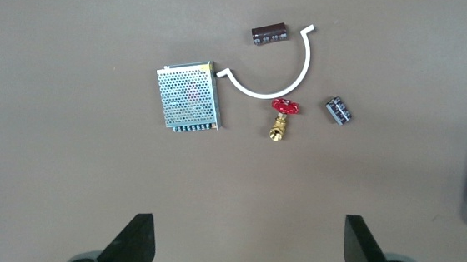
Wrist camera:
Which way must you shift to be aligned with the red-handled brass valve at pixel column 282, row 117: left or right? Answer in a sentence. The answer is right.
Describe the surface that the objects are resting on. A plain grayish-brown flat surface
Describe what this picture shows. A perforated metal box, a curved white piece, a brass valve with a red handle and two dark cylindrical components lie on a plain surface, with dark gripper fingers at the bottom edge.
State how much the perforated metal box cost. Can't tell its price from the photo
